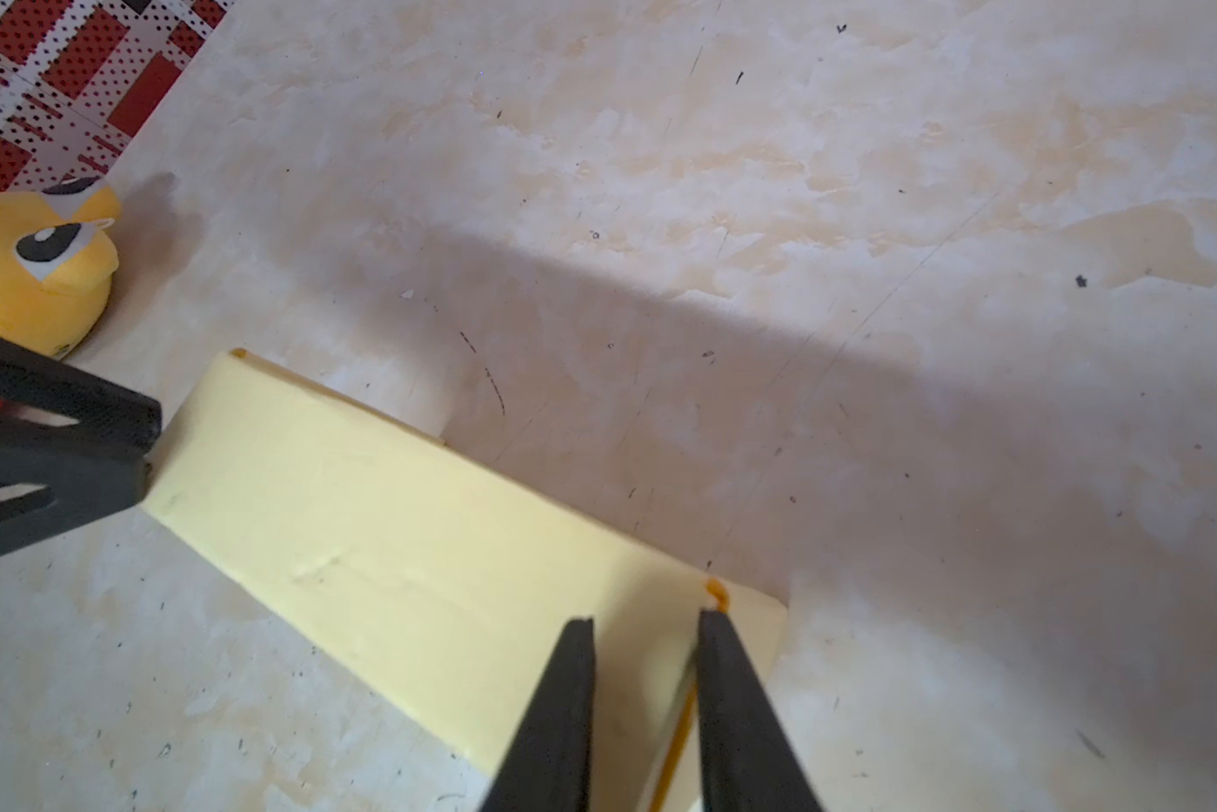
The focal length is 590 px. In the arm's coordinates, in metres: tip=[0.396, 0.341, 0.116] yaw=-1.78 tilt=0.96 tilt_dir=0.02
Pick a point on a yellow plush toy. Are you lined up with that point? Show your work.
Yellow plush toy: at (10, 267)
Going straight down, the gripper lands at: (638, 662)
Gap right in the picture ≈ -0.355 m
Gap up in the picture ≈ 0.160 m
Picture right, in the arm's axes = (cos(yaw), sin(yaw)) = (cos(-1.78), sin(-1.78)) = (-0.208, -0.978)
Picture up, in the arm's axes = (-sin(yaw), cos(yaw)) = (0.978, -0.208)
Move = gap right * picture right + gap up * picture up = -0.355 * (-0.208, -0.978) + 0.160 * (0.978, -0.208) = (0.230, 0.314) m
Target = tip + move = (0.396, 0.341) + (0.230, 0.314) = (0.626, 0.655) m
Length of the move = sqrt(0.230^2 + 0.314^2) = 0.389 m
Lined up (within 0.02 m)? 0.389 >= 0.02, so no
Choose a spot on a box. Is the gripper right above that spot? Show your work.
Box: at (380, 529)
Going straight down, the gripper lands at: (638, 662)
Gap right in the picture ≈ -0.057 m
Gap up in the picture ≈ 0.022 m
Picture right, in the arm's axes = (cos(yaw), sin(yaw)) = (cos(-1.78), sin(-1.78)) = (-0.208, -0.978)
Picture up, in the arm's axes = (-sin(yaw), cos(yaw)) = (0.978, -0.208)
Move = gap right * picture right + gap up * picture up = -0.057 * (-0.208, -0.978) + 0.022 * (0.978, -0.208) = (0.033, 0.051) m
Target = tip + move = (0.396, 0.341) + (0.033, 0.051) = (0.429, 0.392) m
Length of the move = sqrt(0.033^2 + 0.051^2) = 0.061 m
Lined up (within 0.02 m)? 0.061 >= 0.02, so no
